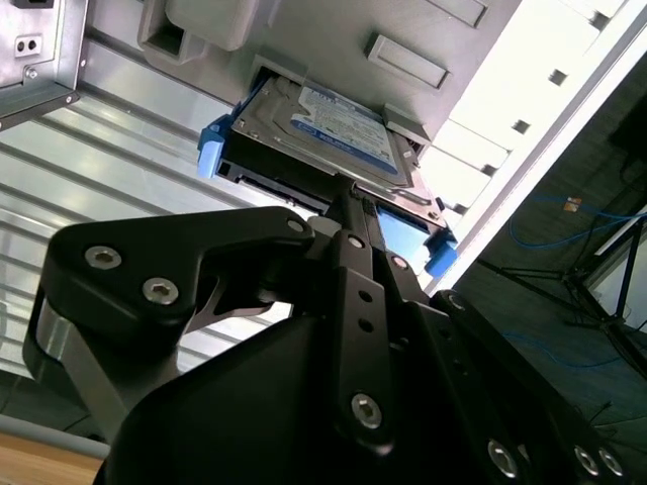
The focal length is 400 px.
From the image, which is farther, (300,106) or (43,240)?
(43,240)

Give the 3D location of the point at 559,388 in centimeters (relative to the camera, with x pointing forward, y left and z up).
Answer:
(168.3, -100.8, -63.2)

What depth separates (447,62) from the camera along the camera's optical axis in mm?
271

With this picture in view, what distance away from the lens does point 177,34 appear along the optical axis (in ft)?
0.856

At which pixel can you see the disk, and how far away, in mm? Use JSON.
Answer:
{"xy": [334, 126], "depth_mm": 211}

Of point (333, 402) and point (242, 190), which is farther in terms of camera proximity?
point (242, 190)

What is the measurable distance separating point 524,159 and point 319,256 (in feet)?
0.870

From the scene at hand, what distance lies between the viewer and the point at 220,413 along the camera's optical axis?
6.1 centimetres

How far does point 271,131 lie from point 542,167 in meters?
0.247

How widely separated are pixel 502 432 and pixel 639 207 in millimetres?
1444

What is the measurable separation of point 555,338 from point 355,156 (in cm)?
164.8

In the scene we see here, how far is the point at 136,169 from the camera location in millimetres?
332

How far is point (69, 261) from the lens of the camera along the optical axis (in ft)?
0.233

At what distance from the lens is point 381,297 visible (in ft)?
0.319

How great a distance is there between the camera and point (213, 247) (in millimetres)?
92

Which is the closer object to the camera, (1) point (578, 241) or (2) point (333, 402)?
(2) point (333, 402)

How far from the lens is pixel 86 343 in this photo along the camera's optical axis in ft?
0.233

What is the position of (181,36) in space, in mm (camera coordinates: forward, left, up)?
(262, 93, 135)
